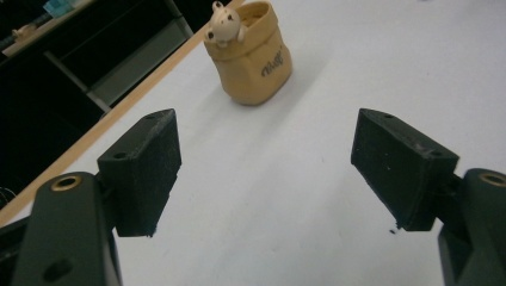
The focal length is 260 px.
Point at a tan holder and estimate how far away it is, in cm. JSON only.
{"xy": [251, 50], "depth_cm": 24.6}
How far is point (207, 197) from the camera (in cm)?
23.0
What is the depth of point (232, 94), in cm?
28.4
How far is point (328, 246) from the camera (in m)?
0.17
